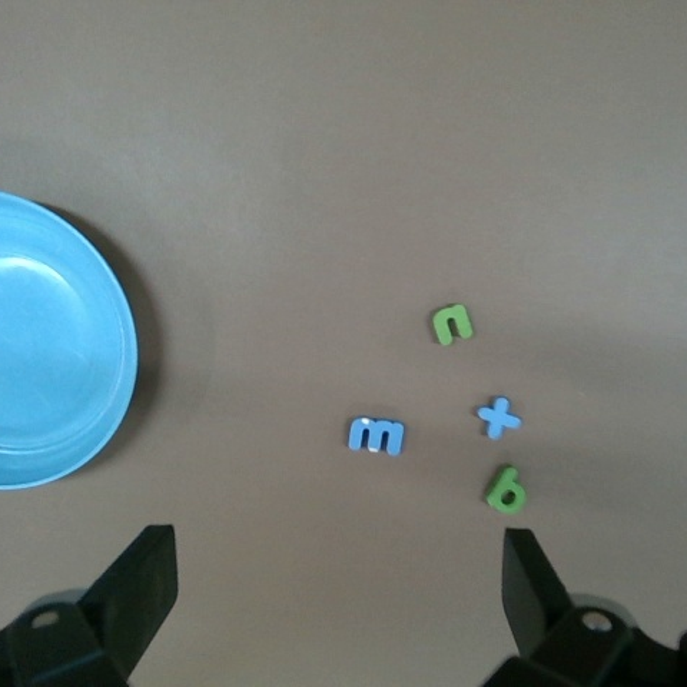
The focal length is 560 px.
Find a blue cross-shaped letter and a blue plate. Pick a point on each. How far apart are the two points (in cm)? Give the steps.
Blue cross-shaped letter: pixel (498, 415), depth ≈ 38.6 cm
Blue plate: pixel (23, 339), depth ≈ 37.7 cm
Offset across the image ≈ 33.1 cm
Depth offset = 38.6 − 37.7 = 0.9 cm
Straight-line distance = √(offset across the image² + depth offset²) = √(33.1² + 0.9²) = 33.1 cm
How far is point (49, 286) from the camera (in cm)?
37.1
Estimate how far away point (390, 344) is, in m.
0.385
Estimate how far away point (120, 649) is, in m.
0.119
